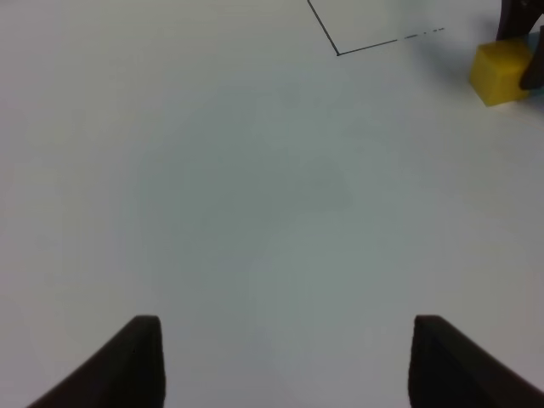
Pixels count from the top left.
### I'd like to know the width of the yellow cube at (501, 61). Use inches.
2.0 inches wide.

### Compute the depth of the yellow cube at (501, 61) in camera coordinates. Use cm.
That's 46.1 centimeters.

